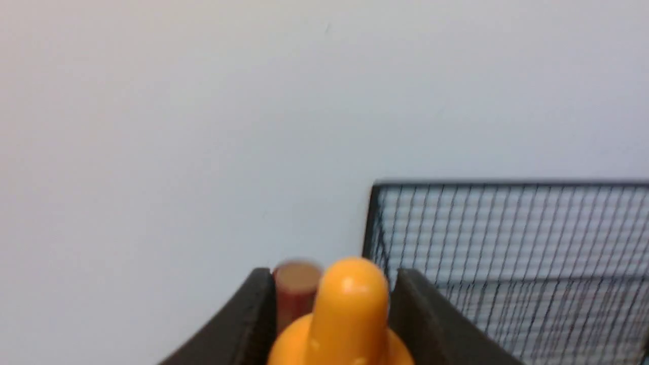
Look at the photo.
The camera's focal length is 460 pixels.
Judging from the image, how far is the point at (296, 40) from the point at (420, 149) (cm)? 14.4 cm.
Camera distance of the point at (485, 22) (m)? 0.356 m.
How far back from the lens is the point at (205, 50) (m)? 0.333 m.
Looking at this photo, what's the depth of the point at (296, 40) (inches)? 13.4 in.
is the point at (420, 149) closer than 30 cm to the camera No.
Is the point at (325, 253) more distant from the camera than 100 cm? No.
